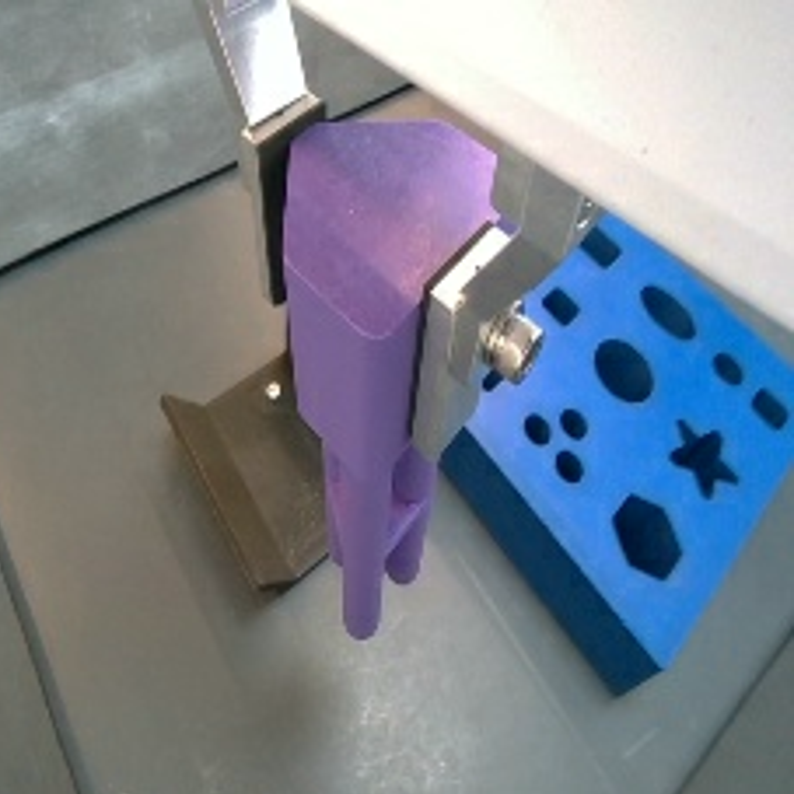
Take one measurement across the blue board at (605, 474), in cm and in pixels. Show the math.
True size ≈ 22.9 cm
Edges: (520, 564), (744, 328)
Size in pixels = √((744 - 520)² + (564 - 328)²) = 325 px
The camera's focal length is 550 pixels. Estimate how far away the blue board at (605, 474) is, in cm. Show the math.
Distance = focal length · true size / size in pixels = 550 · 22.9 / 325 = 38.8 cm
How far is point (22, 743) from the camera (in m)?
0.280
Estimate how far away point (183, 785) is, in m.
0.300
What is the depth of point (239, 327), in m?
0.431
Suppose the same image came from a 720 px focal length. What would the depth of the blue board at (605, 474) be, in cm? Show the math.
Distance = focal length · true size / size in pixels = 720 · 22.9 / 325 = 50.7 cm
